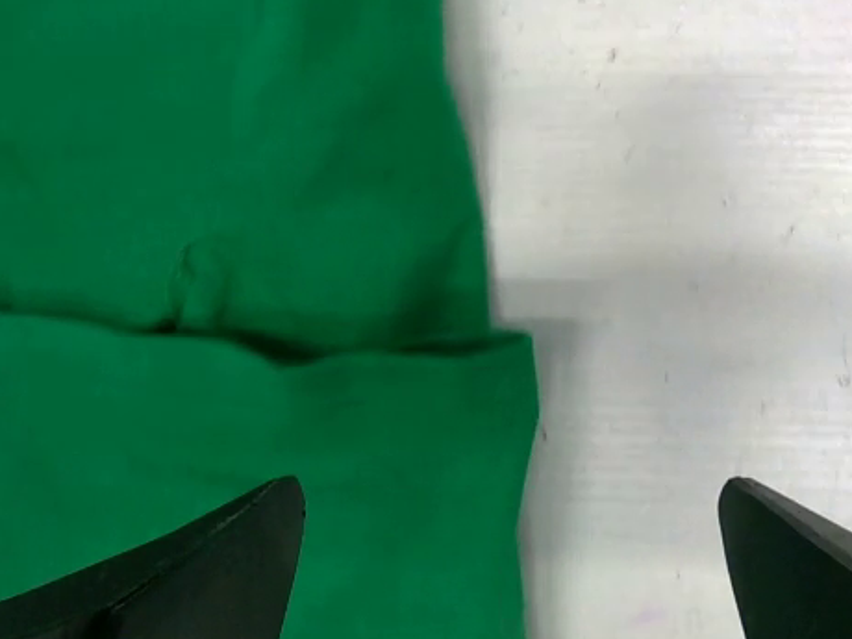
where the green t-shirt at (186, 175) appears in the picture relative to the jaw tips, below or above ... above
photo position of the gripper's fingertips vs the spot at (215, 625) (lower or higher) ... higher
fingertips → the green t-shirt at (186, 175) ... 15 cm
